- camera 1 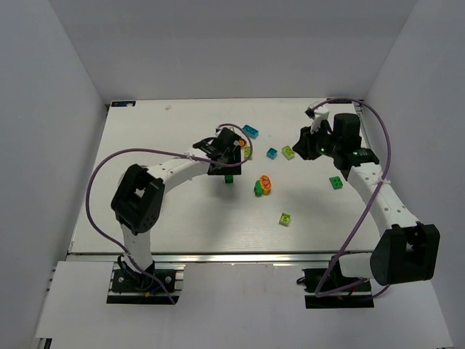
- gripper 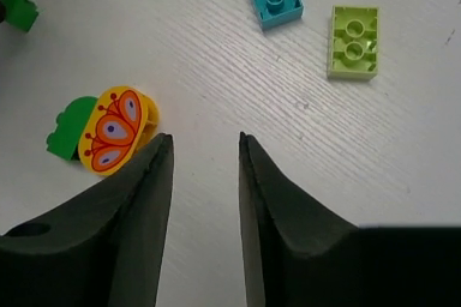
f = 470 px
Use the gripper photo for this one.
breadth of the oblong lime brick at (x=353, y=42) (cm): 3.4
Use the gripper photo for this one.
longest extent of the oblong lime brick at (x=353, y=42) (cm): 5.2
